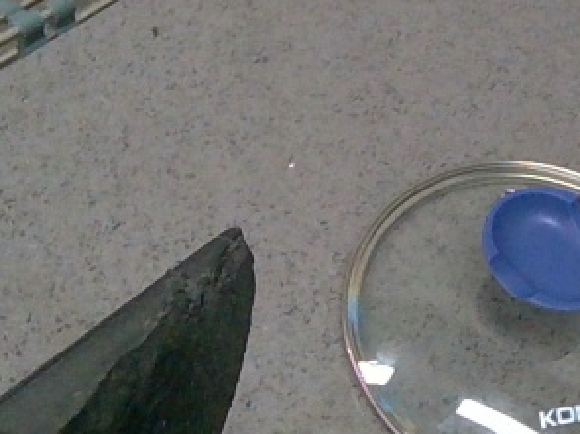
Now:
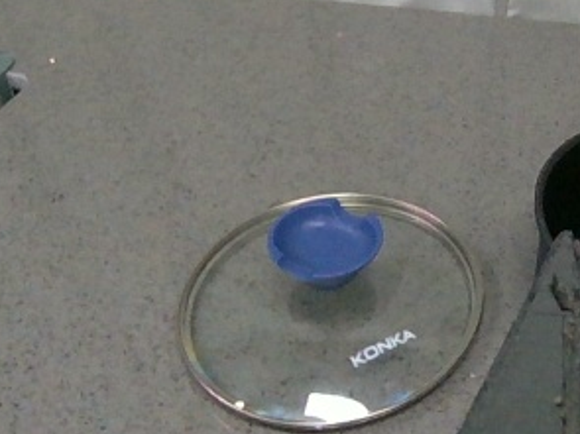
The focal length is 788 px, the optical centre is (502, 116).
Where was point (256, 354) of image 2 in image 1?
[425, 348]
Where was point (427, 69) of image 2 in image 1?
out of view
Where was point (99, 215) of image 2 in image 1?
[298, 95]
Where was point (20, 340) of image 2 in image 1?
[178, 223]
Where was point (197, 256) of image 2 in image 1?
[390, 188]
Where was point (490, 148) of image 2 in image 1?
out of view
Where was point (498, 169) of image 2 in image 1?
out of view
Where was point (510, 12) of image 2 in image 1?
out of view
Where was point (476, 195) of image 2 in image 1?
out of view
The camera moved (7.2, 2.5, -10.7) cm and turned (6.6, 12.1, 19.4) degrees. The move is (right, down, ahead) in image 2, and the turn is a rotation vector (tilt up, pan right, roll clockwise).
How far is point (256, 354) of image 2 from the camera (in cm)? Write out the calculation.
Same point in image 1: (425, 348)
Lens distortion: small
Corrected for the turn = (425, 348) rotated by (-6.6, -12.1, -19.4) degrees = (353, 502)
Parallax in y = 502 - 354 = 148 px
Pixels from centre = 502 - 116 = 386 px
Depth = (focal length * move down - pixels from centre * move ahead) / parallax = (788 * 2.5 - 386 * (-10.7)) / 148 = (1970 - (-4130.2)) / 148 = 6100.2 / 148 = 41.2 cm
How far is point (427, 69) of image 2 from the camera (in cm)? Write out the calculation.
Same point in image 1: out of view, so can't triangulate
Estimated depth: about 67.0 cm
